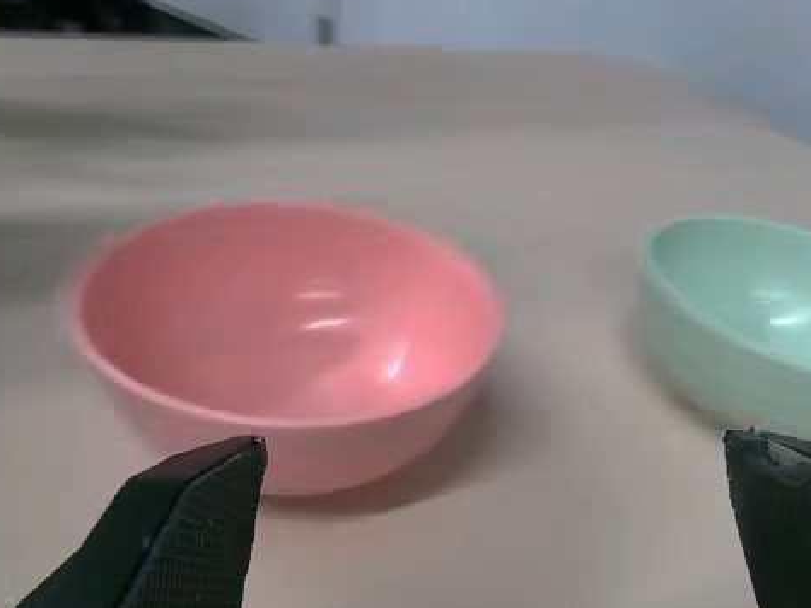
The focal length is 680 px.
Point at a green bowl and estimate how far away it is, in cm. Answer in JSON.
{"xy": [786, 330], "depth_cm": 32.0}
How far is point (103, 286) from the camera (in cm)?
21.4
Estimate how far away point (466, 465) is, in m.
0.236
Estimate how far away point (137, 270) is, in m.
0.231
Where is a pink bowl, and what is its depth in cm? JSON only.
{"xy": [330, 332], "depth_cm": 27.8}
